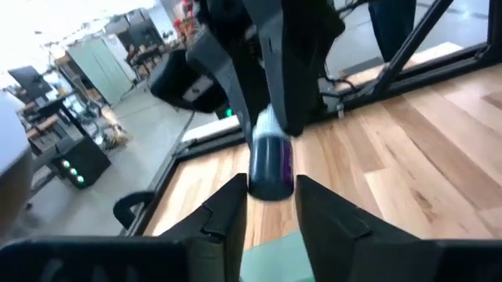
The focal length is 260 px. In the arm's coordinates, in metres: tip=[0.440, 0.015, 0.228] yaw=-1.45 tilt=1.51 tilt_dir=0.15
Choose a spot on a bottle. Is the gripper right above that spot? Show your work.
Bottle: at (271, 160)
Going straight down, the gripper lands at: (276, 187)
Error right in the picture ≈ 0.003 m
Error up in the picture ≈ -0.003 m
Picture right, in the arm's axes = (cos(yaw), sin(yaw)) = (cos(-1.45), sin(-1.45)) = (0.121, -0.993)
Picture up, in the arm's axes = (-sin(yaw), cos(yaw)) = (0.993, 0.121)
Move = error right × picture right + error up × picture up = 0.003 × (0.121, -0.993) + (-0.003) × (0.993, 0.121) = (-0.003, -0.003) m
Target = tip + move = (0.440, 0.015) + (-0.003, -0.003) = (0.437, 0.012) m
Distance to move = √((-0.003)² + (-0.003)²) = 0.004 m
Lined up (within 0.02 m)? 0.004 < 0.02, so yes
